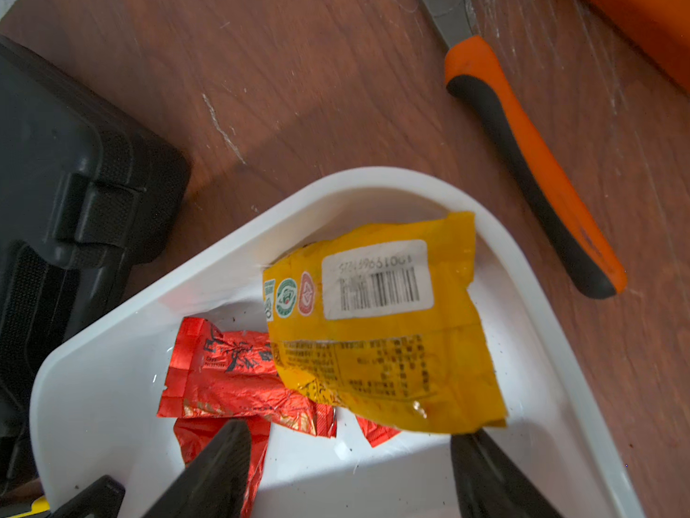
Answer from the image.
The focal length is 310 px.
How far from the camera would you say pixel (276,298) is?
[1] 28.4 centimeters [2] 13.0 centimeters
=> [2] 13.0 centimeters
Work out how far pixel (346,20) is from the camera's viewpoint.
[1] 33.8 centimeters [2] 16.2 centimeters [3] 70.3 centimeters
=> [2] 16.2 centimeters
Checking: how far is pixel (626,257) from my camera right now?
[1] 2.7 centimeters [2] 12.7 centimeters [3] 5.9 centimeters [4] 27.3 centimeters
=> [2] 12.7 centimeters
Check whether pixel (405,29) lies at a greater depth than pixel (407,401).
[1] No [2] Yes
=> [2] Yes
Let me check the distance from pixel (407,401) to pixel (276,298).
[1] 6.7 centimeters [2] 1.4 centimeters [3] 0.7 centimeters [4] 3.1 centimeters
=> [1] 6.7 centimeters
